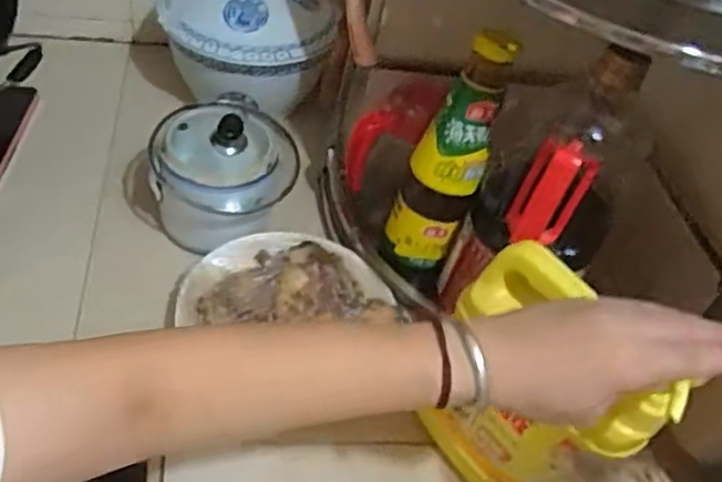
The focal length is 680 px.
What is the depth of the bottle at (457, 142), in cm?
62.9
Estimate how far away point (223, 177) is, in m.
0.65
